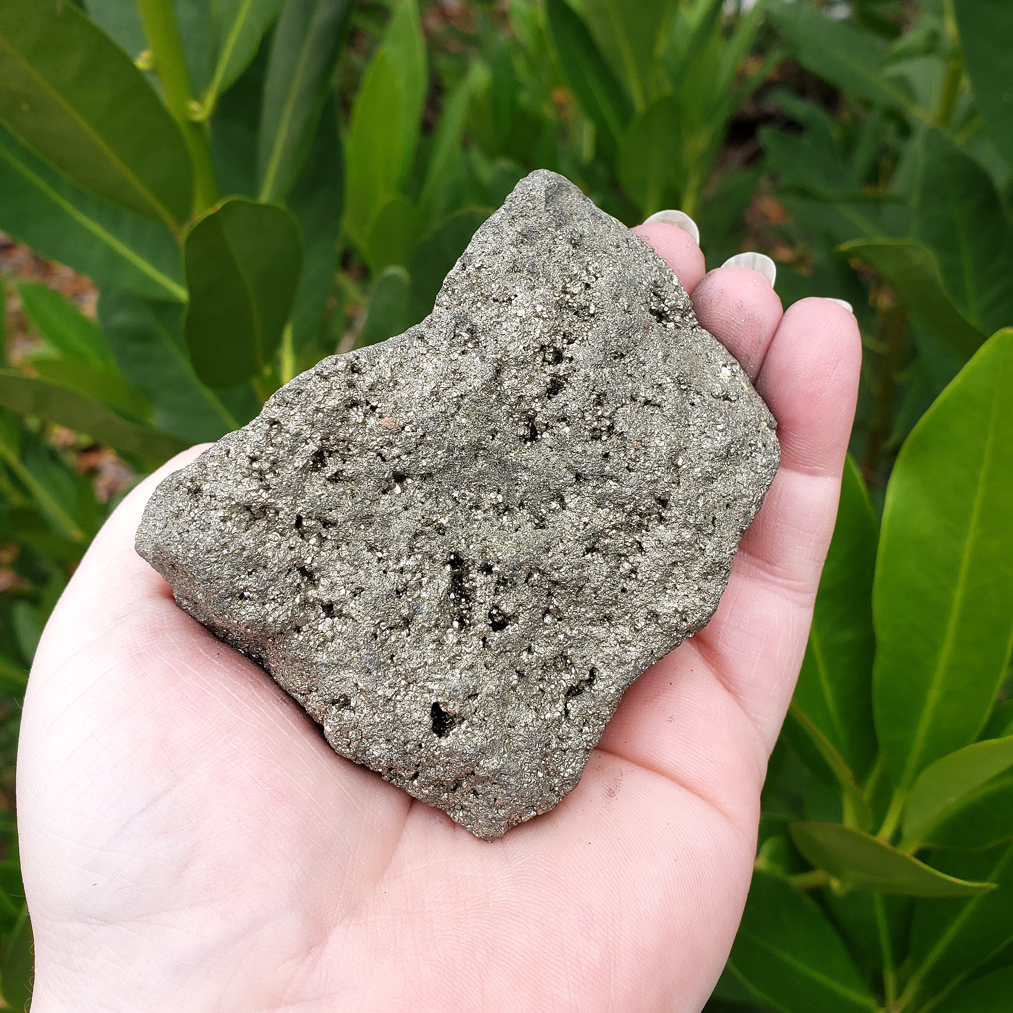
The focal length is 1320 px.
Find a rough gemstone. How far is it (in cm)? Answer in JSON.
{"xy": [481, 515], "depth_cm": 18.0}
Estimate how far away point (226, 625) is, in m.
0.175
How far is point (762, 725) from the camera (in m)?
0.193
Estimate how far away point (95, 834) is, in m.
0.161
